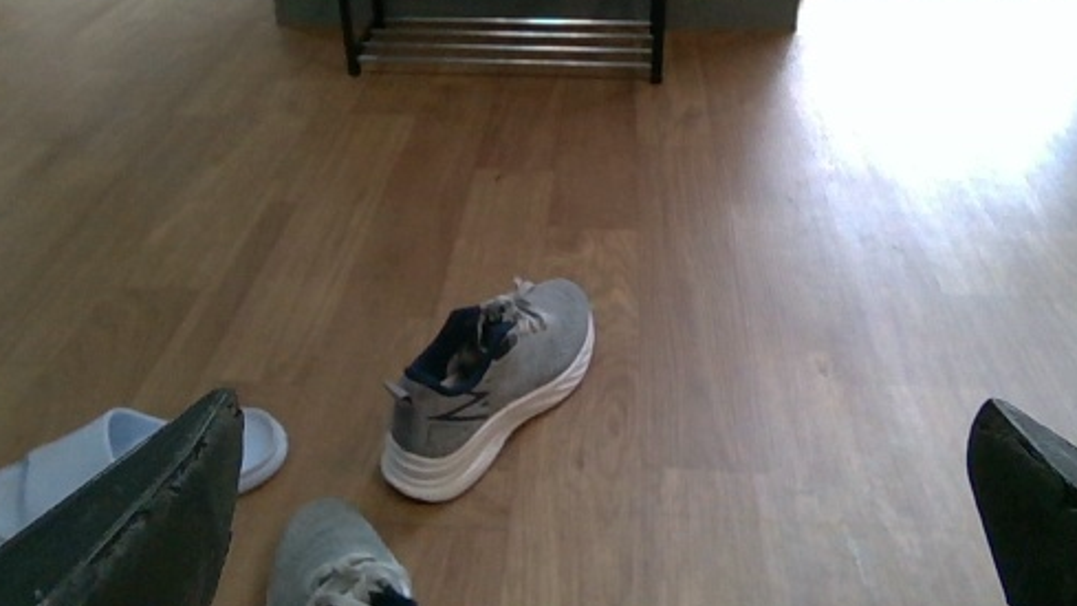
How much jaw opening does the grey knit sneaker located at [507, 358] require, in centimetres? 10.3 cm, roughly.
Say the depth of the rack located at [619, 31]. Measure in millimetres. Estimated at 1535 mm.
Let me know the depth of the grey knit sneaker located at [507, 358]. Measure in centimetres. 70.3 cm.
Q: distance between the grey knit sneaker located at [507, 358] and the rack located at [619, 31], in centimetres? Best guess: 95.8 cm.
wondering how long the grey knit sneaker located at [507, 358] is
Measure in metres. I'd say 0.235 m.
